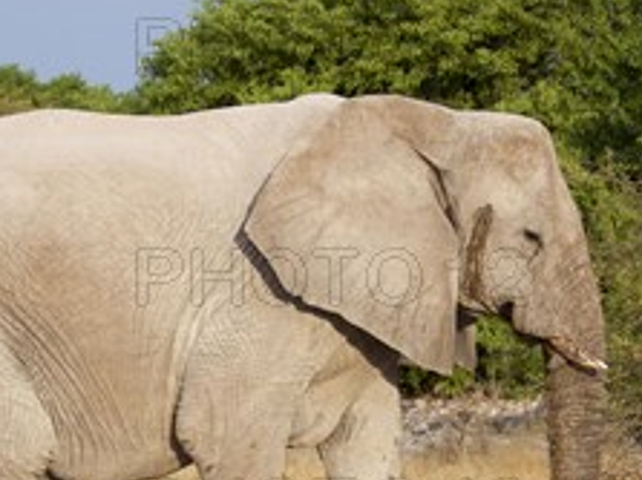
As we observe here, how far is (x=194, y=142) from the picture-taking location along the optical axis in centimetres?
2767

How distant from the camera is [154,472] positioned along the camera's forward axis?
2750 cm

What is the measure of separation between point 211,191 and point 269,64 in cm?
5186

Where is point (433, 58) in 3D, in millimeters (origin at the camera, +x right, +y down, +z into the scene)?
(1593, -2573, 78368)

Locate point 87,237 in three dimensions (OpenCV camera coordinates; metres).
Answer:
(-1.13, -0.01, 26.83)

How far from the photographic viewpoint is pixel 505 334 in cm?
7221

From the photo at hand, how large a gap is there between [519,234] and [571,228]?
301 mm

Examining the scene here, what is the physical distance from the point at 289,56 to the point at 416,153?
167 ft

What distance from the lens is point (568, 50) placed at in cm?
7696

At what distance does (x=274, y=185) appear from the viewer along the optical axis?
88.5 feet

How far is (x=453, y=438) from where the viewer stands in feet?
230

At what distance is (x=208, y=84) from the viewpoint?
262ft

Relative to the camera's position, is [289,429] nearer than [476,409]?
Yes

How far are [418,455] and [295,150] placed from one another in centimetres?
3927

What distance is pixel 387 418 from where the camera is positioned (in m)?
27.8

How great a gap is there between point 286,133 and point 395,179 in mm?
603

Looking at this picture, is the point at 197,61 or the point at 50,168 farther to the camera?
the point at 197,61

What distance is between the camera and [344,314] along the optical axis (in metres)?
26.9

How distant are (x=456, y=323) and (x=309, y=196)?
172 centimetres

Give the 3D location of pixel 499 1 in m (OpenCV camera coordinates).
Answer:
(2.52, -3.37, 77.93)
